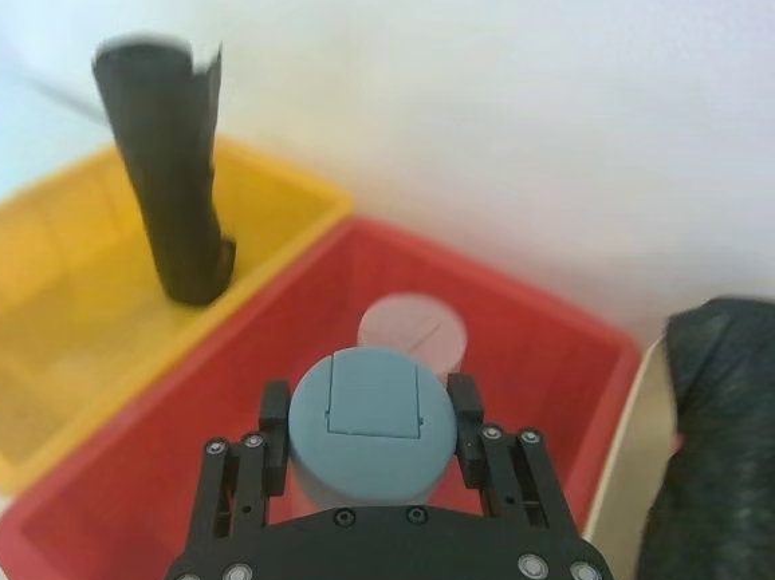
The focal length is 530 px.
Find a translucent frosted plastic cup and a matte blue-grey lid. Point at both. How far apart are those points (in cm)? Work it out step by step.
Translucent frosted plastic cup: pixel (413, 331), depth ≈ 23.6 cm
Matte blue-grey lid: pixel (365, 414), depth ≈ 15.3 cm
Gap in the image plane ≈ 3.1 cm
Depth gap = 23.6 - 15.3 = 8.3 cm
Total distance = √(gap in the image plane² + depth gap²) = √(3.1² + 8.3²) = 8.9 cm
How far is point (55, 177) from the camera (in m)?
0.33
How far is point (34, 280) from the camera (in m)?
0.34
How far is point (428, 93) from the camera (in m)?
0.30
